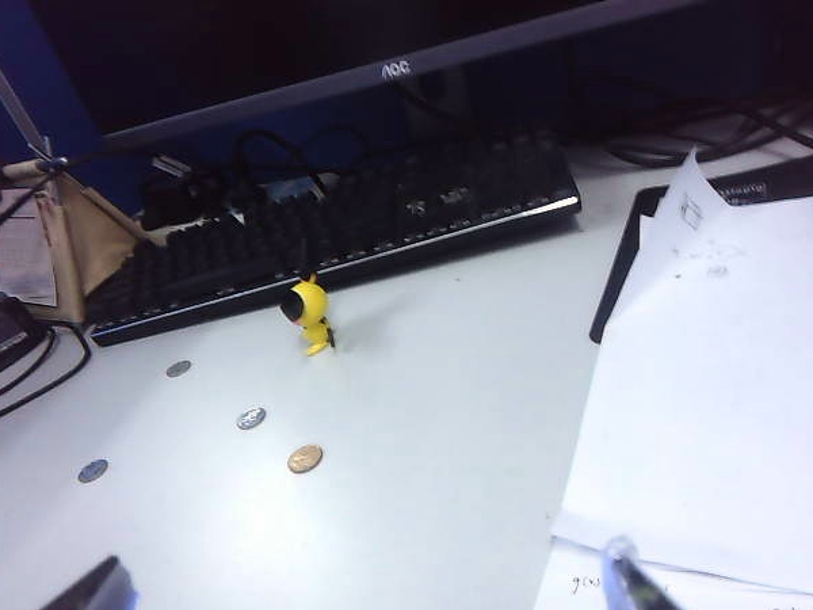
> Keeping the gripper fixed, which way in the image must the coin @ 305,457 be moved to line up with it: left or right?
right
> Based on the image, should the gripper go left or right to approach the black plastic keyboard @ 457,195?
right
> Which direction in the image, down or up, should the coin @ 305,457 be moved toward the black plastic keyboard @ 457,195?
up
